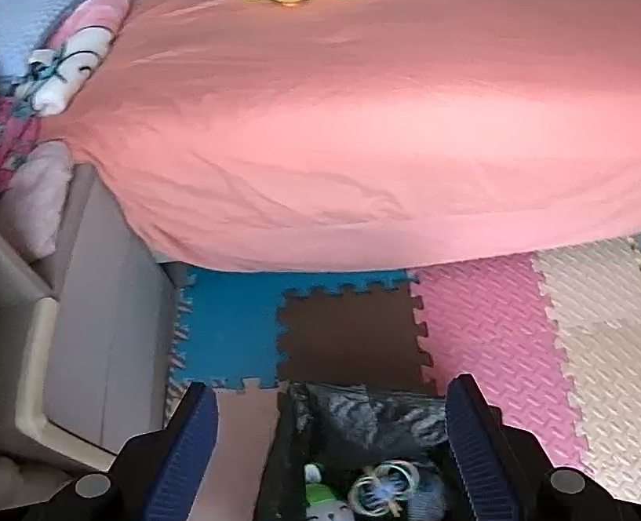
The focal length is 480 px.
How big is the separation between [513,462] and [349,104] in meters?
0.72

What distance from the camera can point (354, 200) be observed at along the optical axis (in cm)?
85.6

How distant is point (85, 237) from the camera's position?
72.9 cm

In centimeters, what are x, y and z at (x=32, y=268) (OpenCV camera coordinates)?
(-43.5, 1.1, 63.9)

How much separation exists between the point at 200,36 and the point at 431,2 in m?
0.48

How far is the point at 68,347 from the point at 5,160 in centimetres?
34.1

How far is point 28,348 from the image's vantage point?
0.56 m

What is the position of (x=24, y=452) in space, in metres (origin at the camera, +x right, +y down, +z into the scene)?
(-0.472, 0.302, 0.621)

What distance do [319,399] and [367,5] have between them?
763mm

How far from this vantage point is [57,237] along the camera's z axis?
26.61 inches

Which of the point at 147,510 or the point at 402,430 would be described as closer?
the point at 147,510

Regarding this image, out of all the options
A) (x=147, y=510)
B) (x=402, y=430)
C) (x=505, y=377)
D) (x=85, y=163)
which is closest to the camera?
(x=147, y=510)

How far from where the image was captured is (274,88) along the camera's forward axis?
759 millimetres

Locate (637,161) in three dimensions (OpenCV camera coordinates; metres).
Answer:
(0.615, -0.196, 0.783)

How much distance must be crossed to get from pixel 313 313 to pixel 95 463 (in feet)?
1.80

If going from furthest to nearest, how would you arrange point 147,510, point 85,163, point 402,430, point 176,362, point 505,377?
point 176,362, point 505,377, point 85,163, point 402,430, point 147,510

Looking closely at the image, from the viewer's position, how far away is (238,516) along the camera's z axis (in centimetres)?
80.6

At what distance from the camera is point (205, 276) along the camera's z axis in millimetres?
1129

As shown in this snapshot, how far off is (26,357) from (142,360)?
348 millimetres

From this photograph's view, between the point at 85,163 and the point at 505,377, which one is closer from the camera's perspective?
the point at 85,163

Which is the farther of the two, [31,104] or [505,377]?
[505,377]

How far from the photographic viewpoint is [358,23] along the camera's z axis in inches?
33.45

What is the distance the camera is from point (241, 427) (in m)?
0.91
